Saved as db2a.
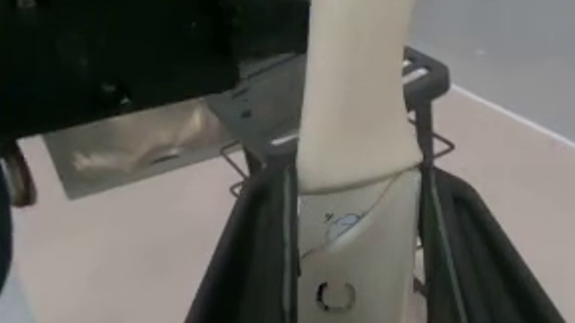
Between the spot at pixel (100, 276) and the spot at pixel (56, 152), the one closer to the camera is the spot at pixel (100, 276).
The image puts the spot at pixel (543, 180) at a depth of 0.658 meters.
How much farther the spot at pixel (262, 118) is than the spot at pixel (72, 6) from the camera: 0.199 meters.
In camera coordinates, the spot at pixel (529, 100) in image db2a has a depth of 0.735 meters.
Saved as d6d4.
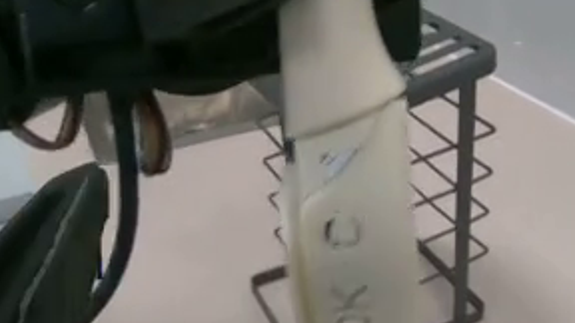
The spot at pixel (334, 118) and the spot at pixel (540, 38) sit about 0.695 meters from each other.
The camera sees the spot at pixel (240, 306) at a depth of 0.502 meters.
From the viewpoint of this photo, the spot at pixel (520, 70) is 0.781 meters away.
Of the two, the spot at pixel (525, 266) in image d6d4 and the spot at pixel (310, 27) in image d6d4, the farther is the spot at pixel (525, 266) in image d6d4.
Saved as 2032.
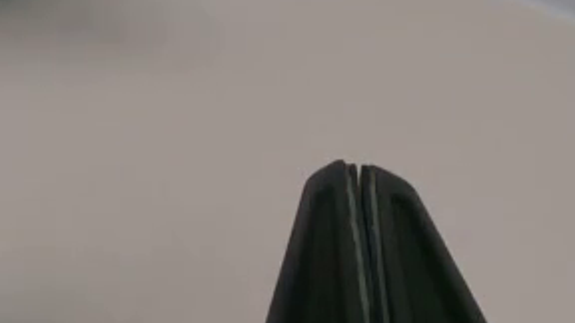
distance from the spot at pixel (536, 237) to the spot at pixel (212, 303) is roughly 0.199 meters
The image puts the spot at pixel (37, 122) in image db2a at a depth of 0.203 meters.
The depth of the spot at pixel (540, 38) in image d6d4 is 0.744 meters.
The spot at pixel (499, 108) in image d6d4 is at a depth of 0.776 meters.
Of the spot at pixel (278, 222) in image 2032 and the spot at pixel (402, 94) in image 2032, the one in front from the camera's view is the spot at pixel (278, 222) in image 2032.
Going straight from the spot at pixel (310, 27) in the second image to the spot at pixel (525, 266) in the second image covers 0.472 meters.
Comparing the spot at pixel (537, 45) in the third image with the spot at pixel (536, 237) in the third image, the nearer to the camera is the spot at pixel (536, 237) in the third image.
